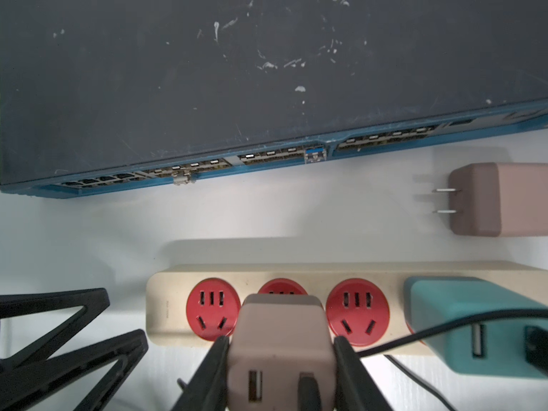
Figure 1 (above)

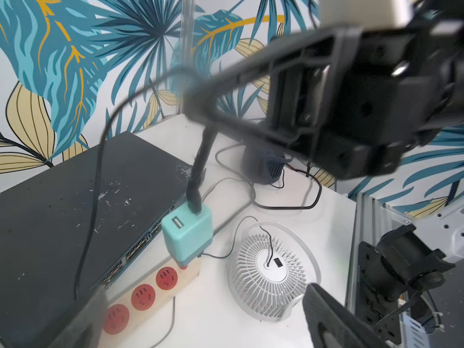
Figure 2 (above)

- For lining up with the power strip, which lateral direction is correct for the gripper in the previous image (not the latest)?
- right
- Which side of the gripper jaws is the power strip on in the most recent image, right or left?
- left
